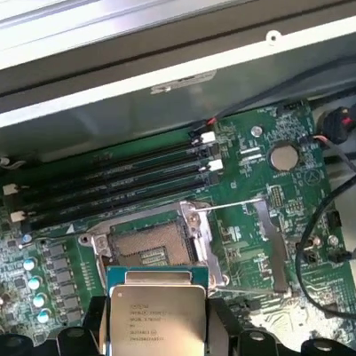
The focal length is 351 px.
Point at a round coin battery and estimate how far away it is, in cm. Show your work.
Location: (282, 157)
Edge pixels: (273, 167), (295, 145)
Apparent span = sqrt((295 - 273)^2 + (167 - 145)^2) = 31 px
Real span: about 2.3 cm
Depth = focal length * real span / apparent span = 351 * 2.3 / 31 = 26.0 cm
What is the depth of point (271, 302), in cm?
26.9
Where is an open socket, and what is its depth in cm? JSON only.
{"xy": [155, 243], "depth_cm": 26.4}
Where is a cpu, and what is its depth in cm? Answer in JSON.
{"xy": [156, 325], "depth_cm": 13.6}
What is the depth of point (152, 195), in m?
0.266
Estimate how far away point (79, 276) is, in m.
0.272
